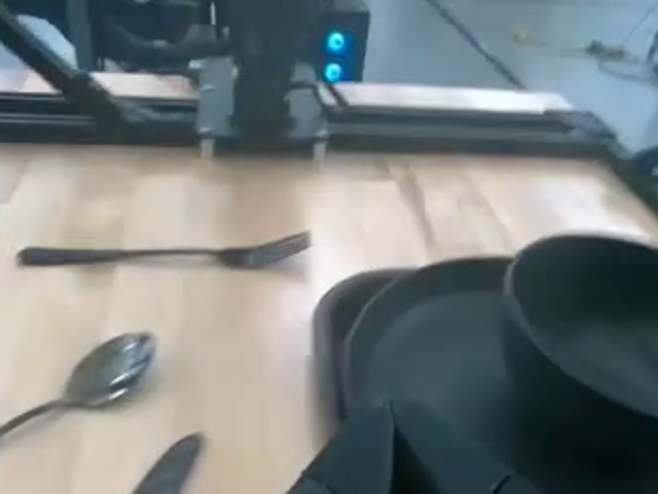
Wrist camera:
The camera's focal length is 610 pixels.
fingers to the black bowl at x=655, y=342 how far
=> About 30.7cm.
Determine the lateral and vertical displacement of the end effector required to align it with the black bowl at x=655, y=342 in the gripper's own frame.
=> Right by 17.9cm, down by 7.7cm.
